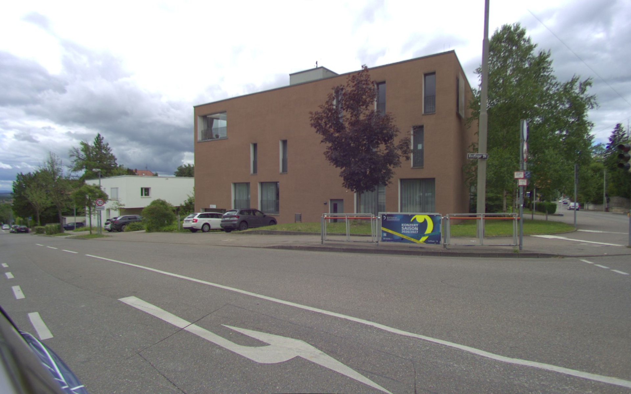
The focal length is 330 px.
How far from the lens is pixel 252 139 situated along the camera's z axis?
90.2 ft

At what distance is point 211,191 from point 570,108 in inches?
1064

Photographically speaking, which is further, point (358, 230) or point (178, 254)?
point (358, 230)

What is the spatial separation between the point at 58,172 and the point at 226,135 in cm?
2093

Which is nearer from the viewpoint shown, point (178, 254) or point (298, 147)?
point (178, 254)

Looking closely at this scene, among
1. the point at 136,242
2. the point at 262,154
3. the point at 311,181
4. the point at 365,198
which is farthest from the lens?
the point at 262,154

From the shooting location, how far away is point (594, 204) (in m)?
79.4

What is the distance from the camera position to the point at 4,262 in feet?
39.6

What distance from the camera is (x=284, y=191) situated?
84.6 feet

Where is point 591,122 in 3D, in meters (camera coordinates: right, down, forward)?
(16.33, -4.14, 19.06)

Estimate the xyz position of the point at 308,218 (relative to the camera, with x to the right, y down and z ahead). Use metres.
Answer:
(-0.19, 1.62, 24.62)

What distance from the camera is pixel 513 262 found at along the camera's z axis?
27.3ft

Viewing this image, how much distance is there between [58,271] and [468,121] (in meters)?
22.5

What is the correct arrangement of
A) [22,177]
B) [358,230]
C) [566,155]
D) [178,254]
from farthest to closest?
[22,177]
[566,155]
[358,230]
[178,254]

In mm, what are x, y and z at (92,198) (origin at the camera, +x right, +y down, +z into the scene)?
(-17827, 212, 26813)

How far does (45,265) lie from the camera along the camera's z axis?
10166 millimetres

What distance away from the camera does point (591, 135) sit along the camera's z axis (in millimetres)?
18790

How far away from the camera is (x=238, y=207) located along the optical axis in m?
29.0

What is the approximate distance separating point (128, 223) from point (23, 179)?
157 feet

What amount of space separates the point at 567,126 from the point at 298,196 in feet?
56.5

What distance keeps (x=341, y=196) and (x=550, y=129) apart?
42.0 feet

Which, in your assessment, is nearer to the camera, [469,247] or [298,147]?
[469,247]

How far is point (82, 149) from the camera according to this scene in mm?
72626
